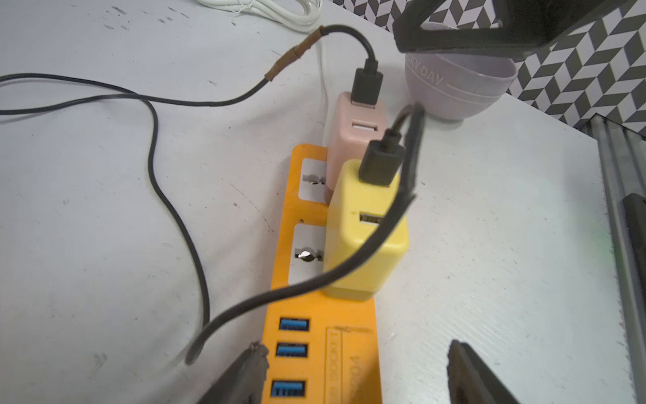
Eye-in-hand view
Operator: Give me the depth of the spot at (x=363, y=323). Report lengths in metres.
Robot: 0.126 metres
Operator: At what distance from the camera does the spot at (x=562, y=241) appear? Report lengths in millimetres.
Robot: 240 millimetres
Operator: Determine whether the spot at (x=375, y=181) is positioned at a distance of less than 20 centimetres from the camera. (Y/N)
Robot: Y
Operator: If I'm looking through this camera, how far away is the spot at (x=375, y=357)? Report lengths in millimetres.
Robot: 119 millimetres
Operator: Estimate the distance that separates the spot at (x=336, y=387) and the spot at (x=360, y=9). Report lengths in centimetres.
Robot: 60.8 centimetres
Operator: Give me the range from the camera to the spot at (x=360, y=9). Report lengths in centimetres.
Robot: 52.8 centimetres
